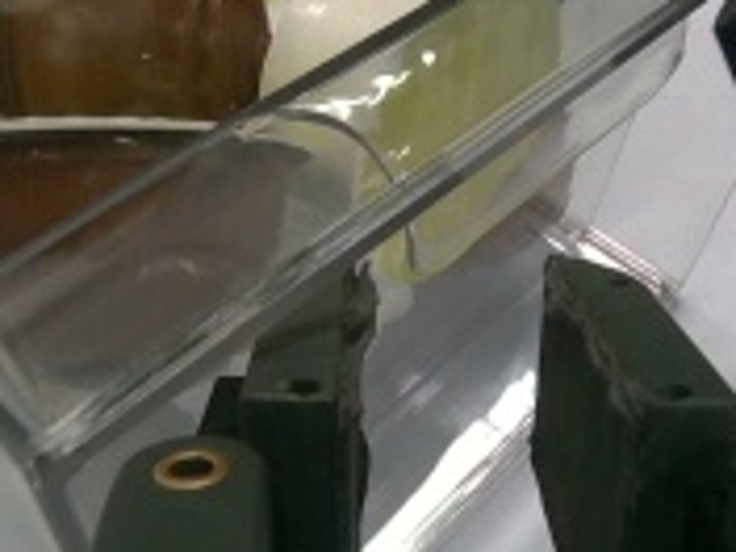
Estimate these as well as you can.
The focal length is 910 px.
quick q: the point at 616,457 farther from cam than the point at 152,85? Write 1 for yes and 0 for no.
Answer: 0
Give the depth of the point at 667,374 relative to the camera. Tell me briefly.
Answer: Roughly 7 centimetres from the viewpoint.
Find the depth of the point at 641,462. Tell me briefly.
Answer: Somewhere near 7 centimetres.
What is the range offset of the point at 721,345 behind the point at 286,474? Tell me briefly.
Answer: My estimate is 14 centimetres.
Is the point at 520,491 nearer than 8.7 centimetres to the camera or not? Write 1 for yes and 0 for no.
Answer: 0
